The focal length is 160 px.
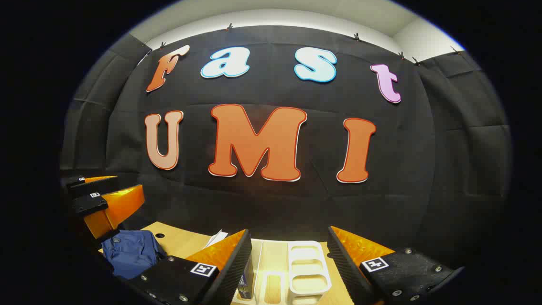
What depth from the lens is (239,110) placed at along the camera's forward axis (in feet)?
1.786

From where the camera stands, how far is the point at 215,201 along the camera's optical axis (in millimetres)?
601

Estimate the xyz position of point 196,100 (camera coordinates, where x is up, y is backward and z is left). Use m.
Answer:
(0.250, -0.554, 0.311)

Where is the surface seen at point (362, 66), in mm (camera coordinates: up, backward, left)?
(483, -533, -419)

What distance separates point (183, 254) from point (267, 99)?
79.5 cm

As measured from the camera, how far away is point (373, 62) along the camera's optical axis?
0.532 metres

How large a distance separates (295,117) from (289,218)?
0.468 meters

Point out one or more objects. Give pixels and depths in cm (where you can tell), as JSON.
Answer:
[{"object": "crumpled navy fabric schoolbag", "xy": [131, 252]}, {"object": "white plastic slotted bookshelf", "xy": [306, 274], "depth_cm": 26.0}]

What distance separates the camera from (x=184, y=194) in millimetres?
609

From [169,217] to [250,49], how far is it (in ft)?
3.354

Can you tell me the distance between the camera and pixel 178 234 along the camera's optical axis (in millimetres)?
586

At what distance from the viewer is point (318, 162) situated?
55.7 cm

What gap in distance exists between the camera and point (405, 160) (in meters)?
0.534

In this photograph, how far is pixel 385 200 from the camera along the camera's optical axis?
1.825 ft

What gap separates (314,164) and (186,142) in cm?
52.2
